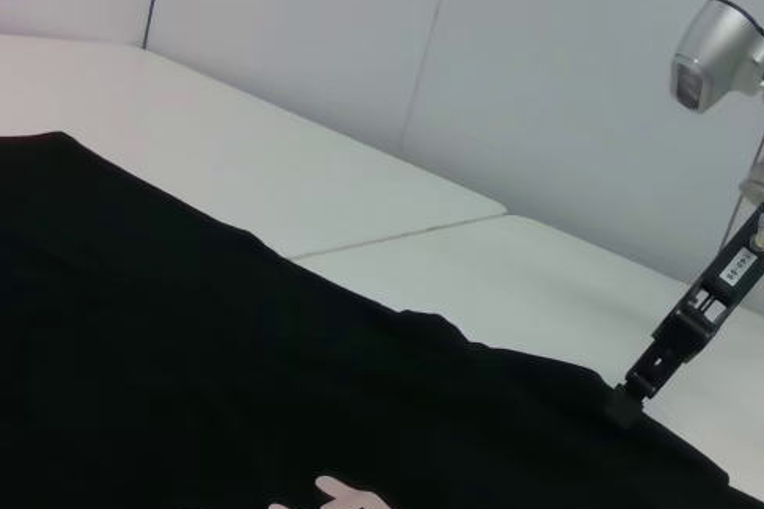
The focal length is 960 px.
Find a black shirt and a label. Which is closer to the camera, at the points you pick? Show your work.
Black shirt: at (179, 406), depth ≈ 45.0 cm
Label: at (742, 261), depth ≈ 50.6 cm
Comparison: 45.0 < 50.6
Closer: black shirt
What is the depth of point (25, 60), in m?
1.017
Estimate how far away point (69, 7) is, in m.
1.128
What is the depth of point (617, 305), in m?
0.790
